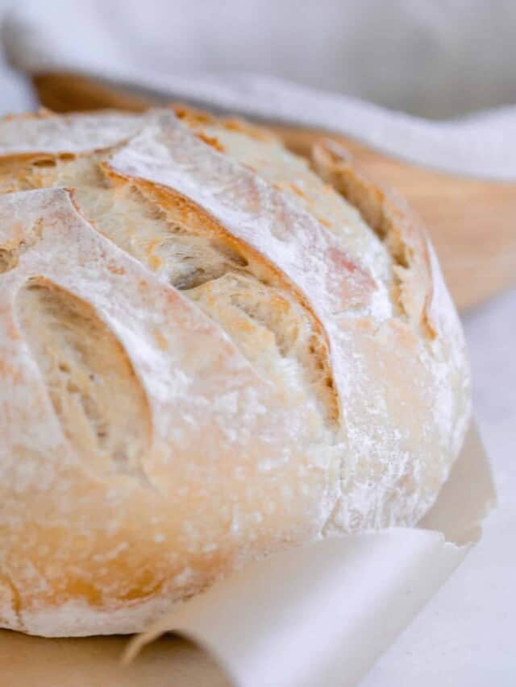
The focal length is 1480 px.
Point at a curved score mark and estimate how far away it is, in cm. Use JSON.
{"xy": [87, 379], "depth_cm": 41.1}
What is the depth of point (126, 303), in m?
0.42
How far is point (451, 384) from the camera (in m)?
0.47
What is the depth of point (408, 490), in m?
0.45
